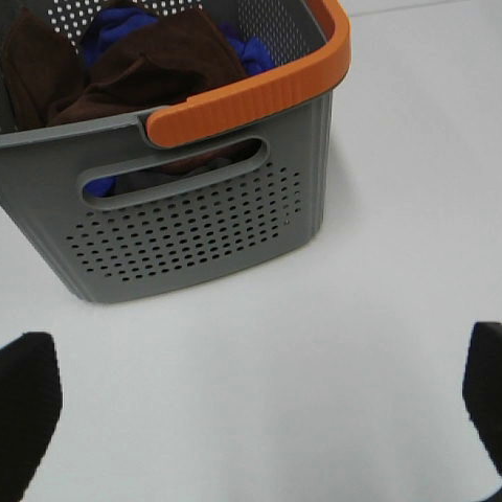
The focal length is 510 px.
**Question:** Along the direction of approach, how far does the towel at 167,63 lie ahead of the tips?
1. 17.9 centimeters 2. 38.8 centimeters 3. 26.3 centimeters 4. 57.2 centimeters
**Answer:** 2

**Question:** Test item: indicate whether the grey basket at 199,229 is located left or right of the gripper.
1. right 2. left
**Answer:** 2

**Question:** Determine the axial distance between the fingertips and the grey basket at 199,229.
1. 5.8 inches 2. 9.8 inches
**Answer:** 2

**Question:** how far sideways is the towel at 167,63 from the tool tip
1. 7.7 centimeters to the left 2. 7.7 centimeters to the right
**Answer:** 1

